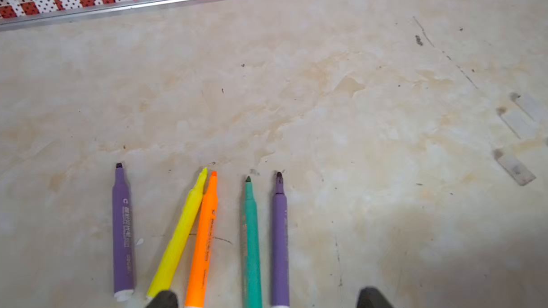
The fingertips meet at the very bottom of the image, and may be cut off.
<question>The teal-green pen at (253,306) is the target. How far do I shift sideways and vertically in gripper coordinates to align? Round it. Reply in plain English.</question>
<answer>You'd move 0.01 meters to the left and 0.15 meters down.</answer>
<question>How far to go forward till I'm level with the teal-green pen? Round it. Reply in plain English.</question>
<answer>Close to 0.10 meters.</answer>
